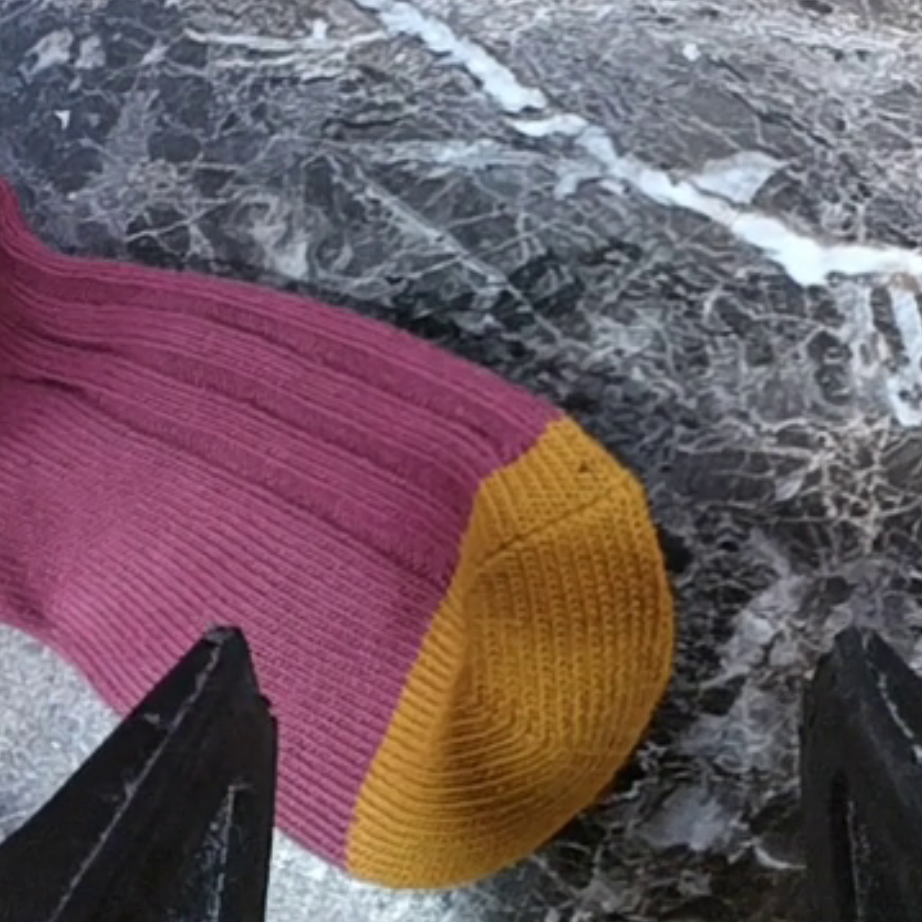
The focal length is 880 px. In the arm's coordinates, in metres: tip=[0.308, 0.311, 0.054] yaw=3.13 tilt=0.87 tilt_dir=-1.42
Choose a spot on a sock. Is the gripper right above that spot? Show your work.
Sock: at (111, 458)
Where the gripper would land: (577, 670)
Error right in the image: about -0.079 m
Error up in the image: about 0.029 m
Image right, in the arm's axes = (cos(yaw), sin(yaw)) = (cos(3.13), sin(3.13)) = (-1.000, 0.012)
Image up, in the arm's axes = (-sin(yaw), cos(yaw)) = (-0.012, -1.000)
Move = error right * image right + error up * image up = -0.079 * (-1.000, 0.012) + 0.029 * (-0.012, -1.000) = (0.079, -0.030) m
New position = tip + move = (0.308, 0.311) + (0.079, -0.030) = (0.387, 0.281) m
Length of the move = sqrt(0.079^2 + (-0.030)^2) = 0.085 m
Lined up (within 0.02 m)? 0.085 >= 0.02, so no
